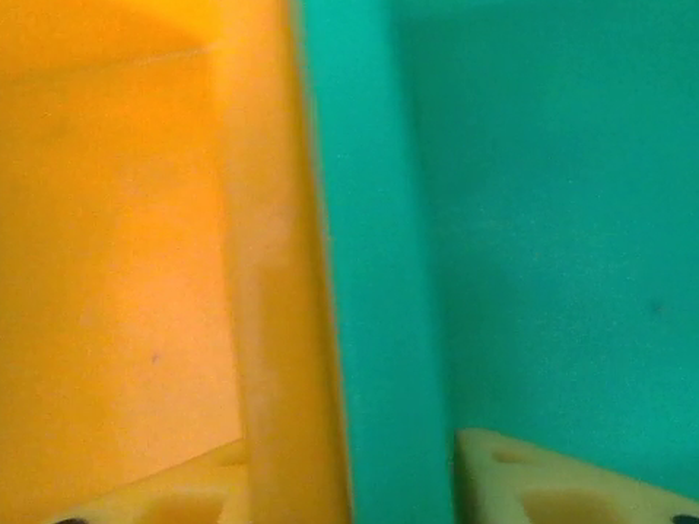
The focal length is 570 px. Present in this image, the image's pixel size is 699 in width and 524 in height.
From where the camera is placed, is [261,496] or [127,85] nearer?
[261,496]

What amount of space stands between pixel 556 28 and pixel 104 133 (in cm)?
12.2

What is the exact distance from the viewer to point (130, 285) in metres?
0.154

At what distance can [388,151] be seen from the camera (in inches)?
2.51

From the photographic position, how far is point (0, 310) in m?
0.159

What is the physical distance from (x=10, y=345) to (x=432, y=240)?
0.117 meters

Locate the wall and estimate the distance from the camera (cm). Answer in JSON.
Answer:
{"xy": [350, 256], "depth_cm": 6.3}

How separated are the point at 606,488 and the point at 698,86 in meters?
0.103

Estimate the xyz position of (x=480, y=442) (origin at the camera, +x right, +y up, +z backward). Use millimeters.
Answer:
(19, -26, -84)

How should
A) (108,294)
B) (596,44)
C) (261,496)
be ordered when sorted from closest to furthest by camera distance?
(261,496), (596,44), (108,294)

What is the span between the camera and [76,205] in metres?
0.158

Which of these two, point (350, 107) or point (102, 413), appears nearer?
point (350, 107)

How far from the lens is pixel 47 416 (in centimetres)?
15.4

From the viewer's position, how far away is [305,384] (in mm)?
64

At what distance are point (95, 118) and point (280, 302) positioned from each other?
0.391 ft

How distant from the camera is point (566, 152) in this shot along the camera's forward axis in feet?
0.435

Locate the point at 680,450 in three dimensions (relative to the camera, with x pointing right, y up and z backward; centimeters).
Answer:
(7.5, -4.2, -12.6)

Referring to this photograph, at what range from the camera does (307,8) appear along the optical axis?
66 millimetres
